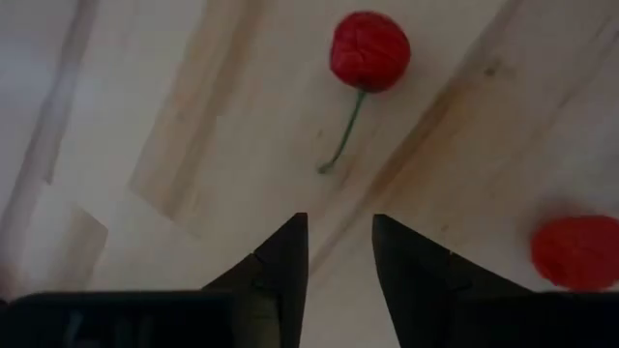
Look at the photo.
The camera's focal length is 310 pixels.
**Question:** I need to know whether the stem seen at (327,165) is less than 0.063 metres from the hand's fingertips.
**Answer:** Yes

